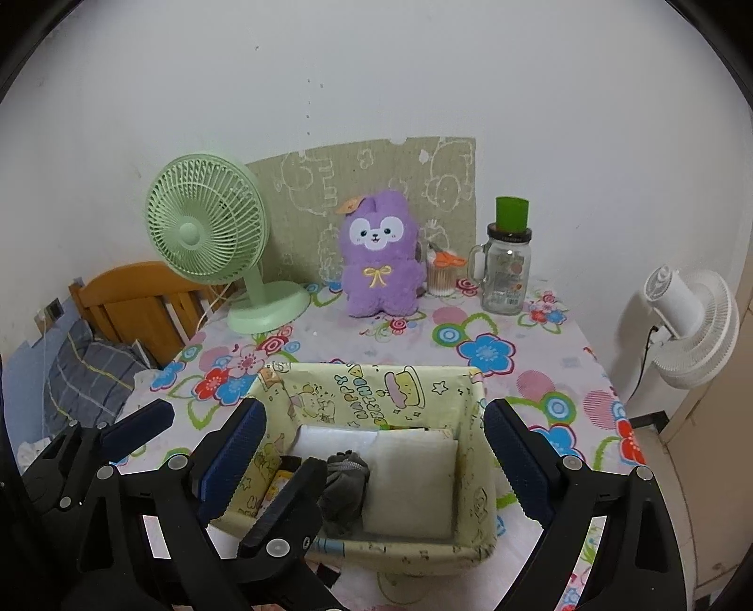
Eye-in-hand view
Query: Does a 0.049 m opening suffice to grasp the purple plush across its width? Format: JSON
Result: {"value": false}
Query: Tell me which of the purple plush and the green lid sits nearer to the lens. Format: JSON
Result: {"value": "green lid"}
Query: Give the 3D distance separating the purple plush seen at [382, 274] and the green lid seen at [511, 208]. (Unit: metres) Format: JSON
Result: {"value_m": 0.222}
Query: Looking at this photo, what's the depth of the green fan, in metres? Format: JSON
Result: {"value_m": 0.329}
